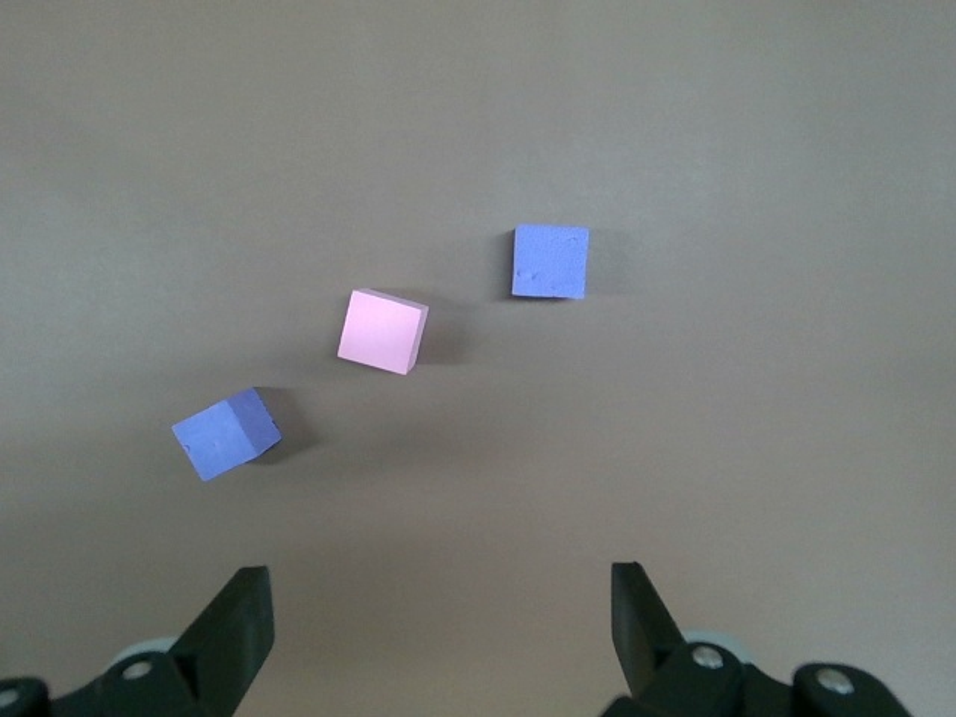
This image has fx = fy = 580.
planar end effector move to the pink block ... 70 mm to the left / 48 mm up
the pink block along-axis distance ahead of gripper ... 339 mm
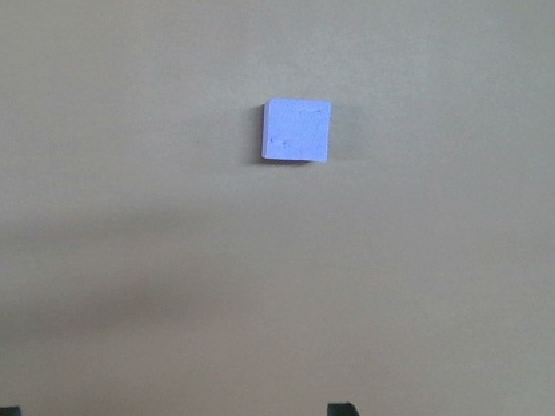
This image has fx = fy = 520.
planar end effector move to the small matte light blue cube at x=295, y=122 ... 97 mm to the right / 119 mm up
the small matte light blue cube at x=295, y=122 along-axis distance ahead of gripper ... 361 mm
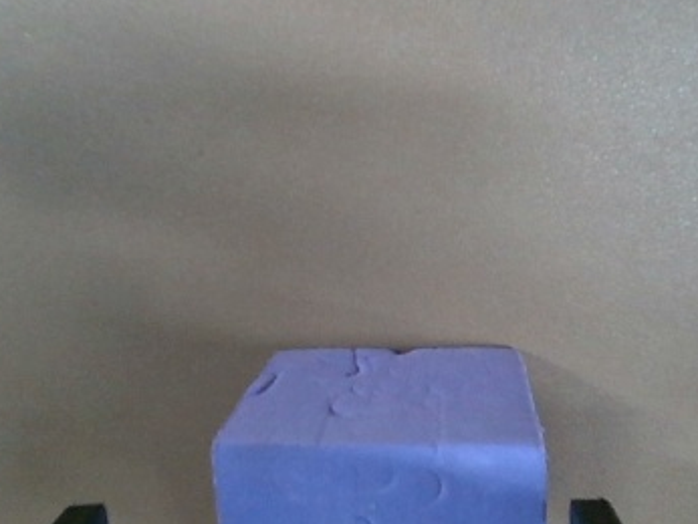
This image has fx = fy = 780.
planar end effector move to the violet block ... 8 mm to the right / 21 mm up
